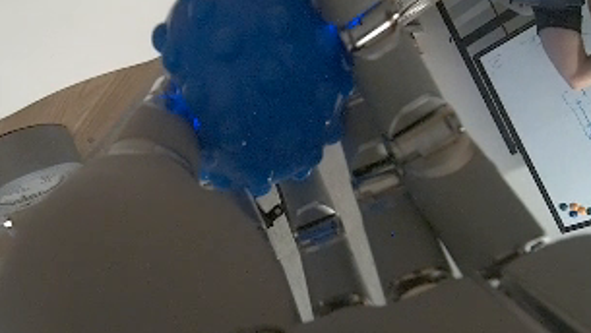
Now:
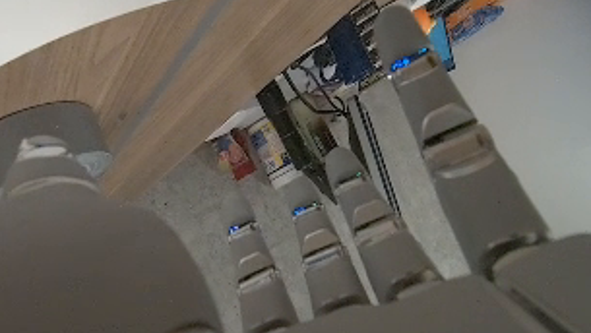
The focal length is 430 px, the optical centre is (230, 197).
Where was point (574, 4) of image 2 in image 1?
[452, 71]
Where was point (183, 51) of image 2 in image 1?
[143, 91]
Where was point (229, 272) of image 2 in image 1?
hidden
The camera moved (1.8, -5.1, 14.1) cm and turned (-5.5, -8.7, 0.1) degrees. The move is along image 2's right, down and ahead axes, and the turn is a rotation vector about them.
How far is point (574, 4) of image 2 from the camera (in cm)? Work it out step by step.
Match in image 1: (452, 71)
Lens distortion: small, but non-square pixels can throw off triangulation
Depth by eye: about 173.3 cm
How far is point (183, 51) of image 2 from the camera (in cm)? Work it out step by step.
Match in image 1: (143, 91)
Lens distortion: small, but non-square pixels can throw off triangulation
Depth by eye: about 42.1 cm
